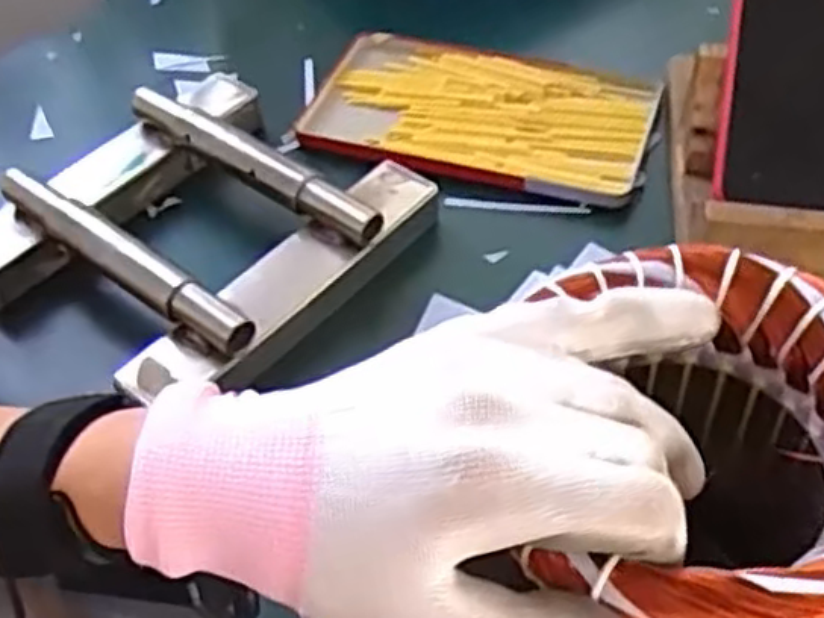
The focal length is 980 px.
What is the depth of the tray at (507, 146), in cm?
59.2
